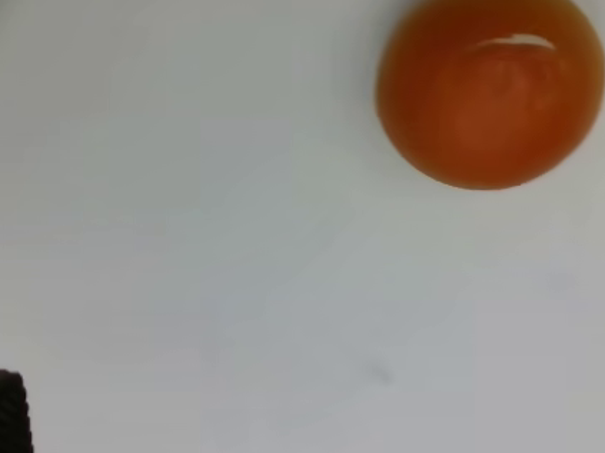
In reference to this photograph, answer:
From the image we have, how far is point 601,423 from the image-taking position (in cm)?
31.6

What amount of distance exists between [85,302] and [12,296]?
0.030 metres

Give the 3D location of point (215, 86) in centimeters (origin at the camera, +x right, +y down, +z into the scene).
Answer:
(-3.1, -4.9, 30.4)

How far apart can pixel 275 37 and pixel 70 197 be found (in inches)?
3.93

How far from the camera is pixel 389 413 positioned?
33.1 cm

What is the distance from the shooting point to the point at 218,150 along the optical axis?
0.311 metres

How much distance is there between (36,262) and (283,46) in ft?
0.425

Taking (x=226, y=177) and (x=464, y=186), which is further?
(x=226, y=177)

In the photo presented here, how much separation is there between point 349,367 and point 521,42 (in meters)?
0.145

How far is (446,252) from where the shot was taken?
0.307m

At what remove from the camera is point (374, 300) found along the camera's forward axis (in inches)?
12.50

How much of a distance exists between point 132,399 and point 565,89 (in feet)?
0.680

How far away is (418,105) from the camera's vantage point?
0.247 meters

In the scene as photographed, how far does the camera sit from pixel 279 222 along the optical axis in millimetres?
315

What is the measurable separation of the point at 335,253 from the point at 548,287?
75 mm

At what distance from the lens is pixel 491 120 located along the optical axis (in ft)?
0.789

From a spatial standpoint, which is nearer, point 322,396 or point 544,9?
point 544,9

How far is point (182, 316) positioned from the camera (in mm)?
334

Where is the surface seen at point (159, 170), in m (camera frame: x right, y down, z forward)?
(-0.052, -0.020, 0.317)

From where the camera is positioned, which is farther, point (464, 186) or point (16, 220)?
point (16, 220)

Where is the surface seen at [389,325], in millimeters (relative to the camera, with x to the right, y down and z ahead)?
(32, 36, 319)
